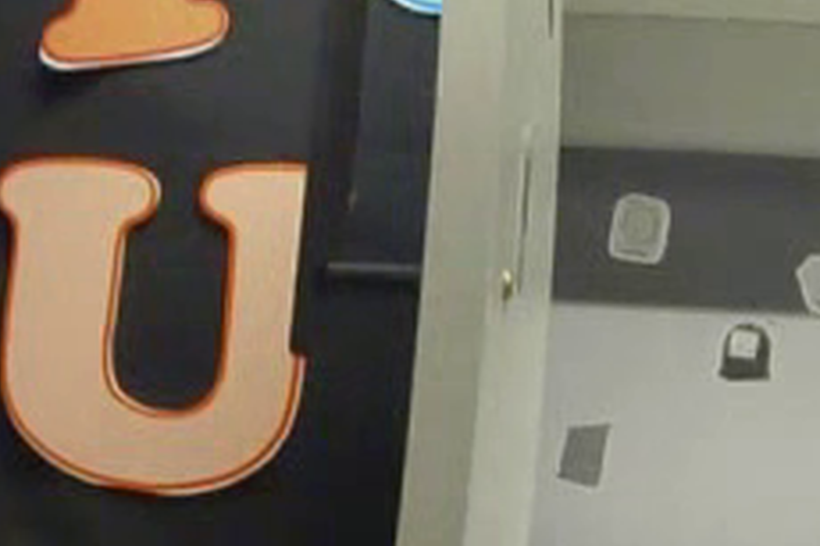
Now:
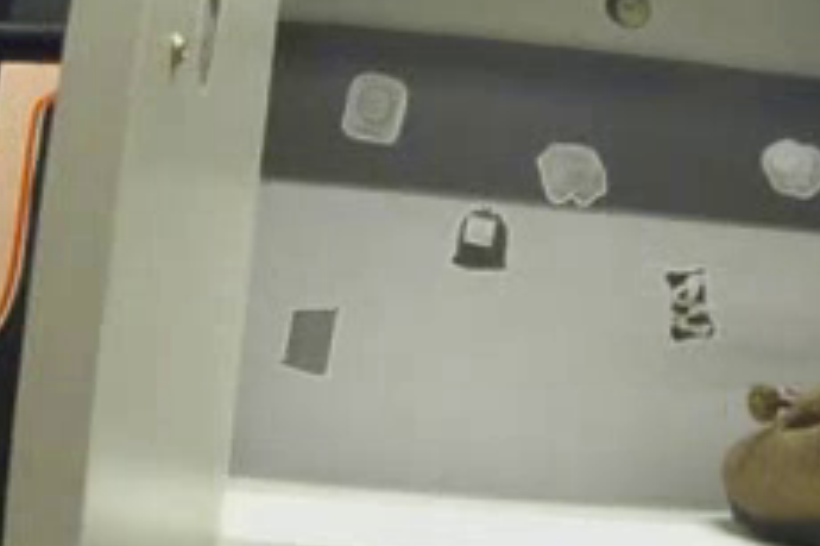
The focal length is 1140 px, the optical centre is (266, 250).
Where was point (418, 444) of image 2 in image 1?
out of view
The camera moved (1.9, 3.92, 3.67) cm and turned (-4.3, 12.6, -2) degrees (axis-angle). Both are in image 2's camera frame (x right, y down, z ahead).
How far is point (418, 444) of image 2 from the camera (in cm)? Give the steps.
Same point in image 1: out of view, so can't triangulate
Depth by eye: about 77.9 cm
